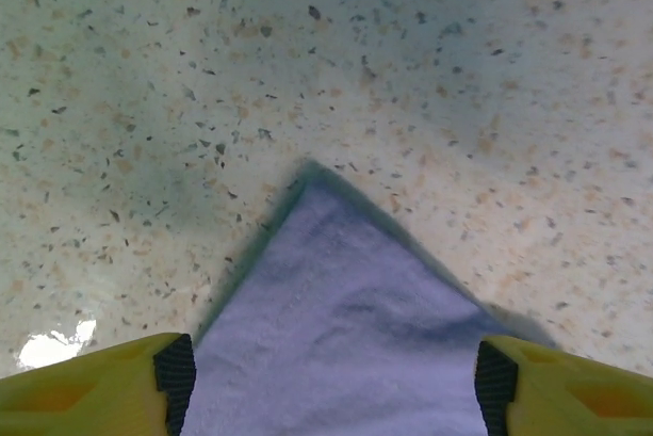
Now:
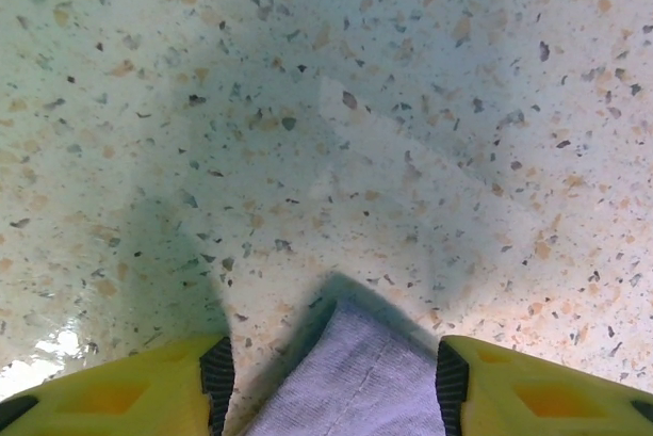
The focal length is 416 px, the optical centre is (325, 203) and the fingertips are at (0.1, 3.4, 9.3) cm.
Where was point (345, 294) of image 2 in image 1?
[317, 179]
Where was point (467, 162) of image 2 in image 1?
[414, 66]
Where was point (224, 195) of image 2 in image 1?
[216, 90]
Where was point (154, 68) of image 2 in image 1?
out of view
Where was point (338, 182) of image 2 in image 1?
[307, 81]
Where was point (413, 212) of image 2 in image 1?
[371, 108]
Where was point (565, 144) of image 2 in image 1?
[498, 52]
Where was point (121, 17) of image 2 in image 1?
out of view
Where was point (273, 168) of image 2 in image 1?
[254, 69]
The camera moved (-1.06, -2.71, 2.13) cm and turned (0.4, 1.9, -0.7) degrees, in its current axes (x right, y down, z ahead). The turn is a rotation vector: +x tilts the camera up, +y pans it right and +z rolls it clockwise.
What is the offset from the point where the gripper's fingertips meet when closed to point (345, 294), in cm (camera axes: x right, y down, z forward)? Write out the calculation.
In image 1: (317, 179)
Lens distortion: small
Corrected for the turn = (317, 179) rotated by (-0.4, -1.9, 0.7) degrees = (303, 182)
Parallax in y = 182 − 294 = -112 px
Pixels from centre = 182 − 203 = -21 px
Depth = (focal length × move down − pixels from centre × move ahead) / parallax = (416 × (-2.71) − (-21) × 2.13) / (-112) = (-1127.36 − (-44.73)) / (-112) = -1082.63 / (-112) = 9.7 cm
Right of the camera = (x − centre x) × depth / focal length = (345 − 325) × 9.7 / 416 = 0.5 cm
Down from the camera = (y − centre y) × depth / focal length = (294 − 203) × 9.7 / 416 = 2.1 cm
Offset = (right, down, depth) − fingertips = (0.5, 2.1, 9.7) − (0.1, 3.4, 9.3) = (0.4, -1.3, 0.4) cm
Between the fingers? maybe
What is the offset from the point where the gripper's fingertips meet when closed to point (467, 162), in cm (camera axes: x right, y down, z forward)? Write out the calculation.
In image 1: (414, 66)
Lens distortion: small
Corrected for the turn = (414, 66) rotated by (-0.4, -1.9, 0.7) degrees = (401, 71)
Parallax in y = 71 − 162 = -91 px
Pixels from centre = 71 − 203 = -132 px
Depth = (focal length × move down − pixels from centre × move ahead) / parallax = (416 × (-2.71) − (-132) × 2.13) / (-91) = (-1127.36 − (-281.16)) / (-91) = -846.2 / (-91) = 9.3 cm
Right of the camera = (x − centre x) × depth / focal length = (467 − 325) × 9.3 / 416 = 3.2 cm
Down from the camera = (y − centre y) × depth / focal length = (162 − 203) × 9.3 / 416 = -0.9 cm
Offset = (right, down, depth) − fingertips = (3.2, -0.9, 9.3) − (0.1, 3.4, 9.3) = (3.1, -4.3, 0.0) cm
Between the fingers? no
